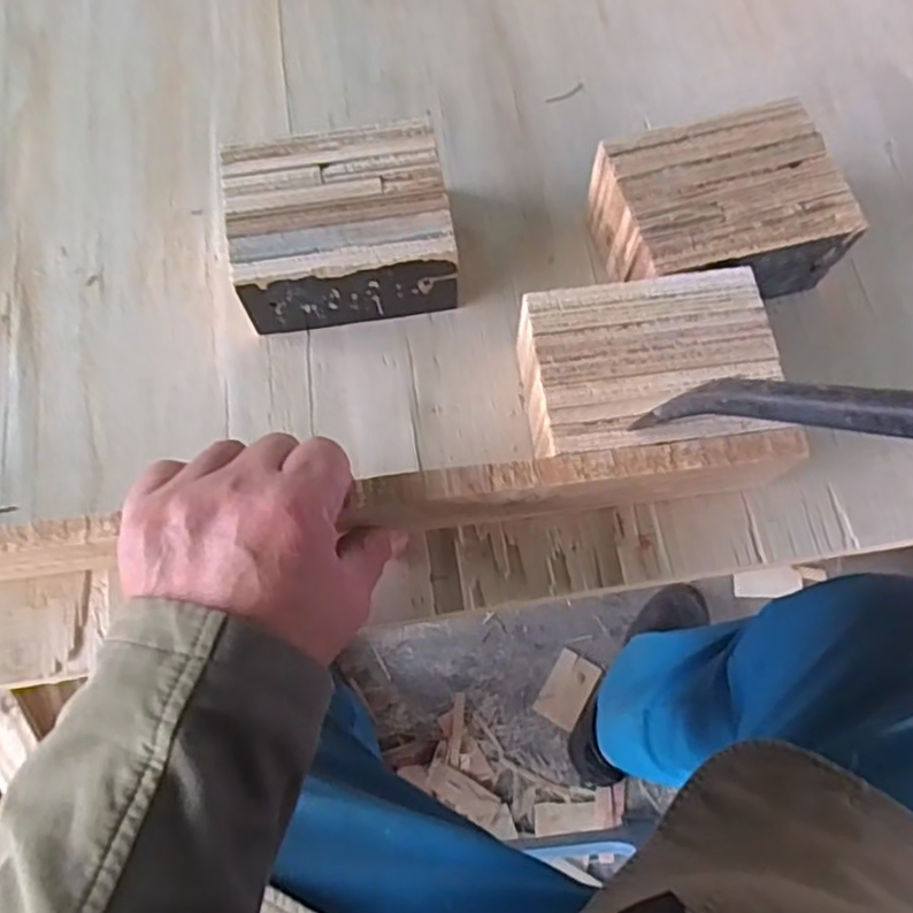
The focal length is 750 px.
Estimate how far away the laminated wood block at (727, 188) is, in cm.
43.6
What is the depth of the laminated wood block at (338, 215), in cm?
43.5
